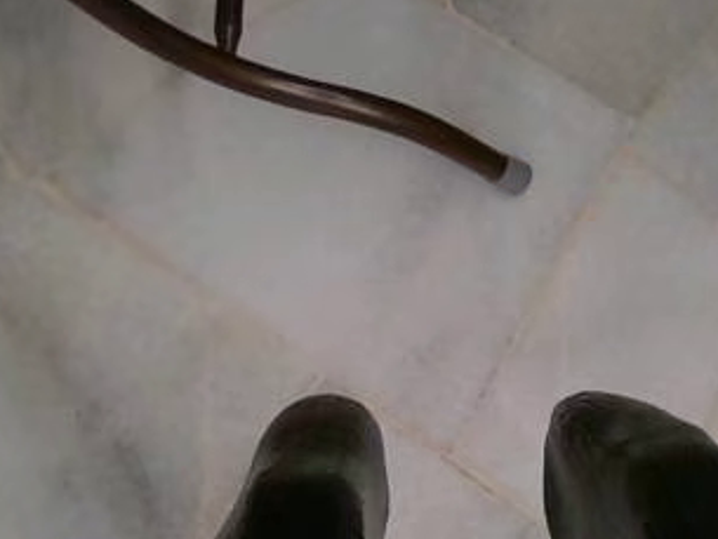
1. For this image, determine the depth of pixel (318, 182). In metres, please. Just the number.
0.733
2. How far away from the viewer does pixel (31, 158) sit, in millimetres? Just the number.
755
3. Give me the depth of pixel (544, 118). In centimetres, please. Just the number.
74.1
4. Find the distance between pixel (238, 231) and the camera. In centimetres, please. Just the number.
72.4
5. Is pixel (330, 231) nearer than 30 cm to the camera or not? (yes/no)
no
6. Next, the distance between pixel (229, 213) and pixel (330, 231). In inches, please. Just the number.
3.1
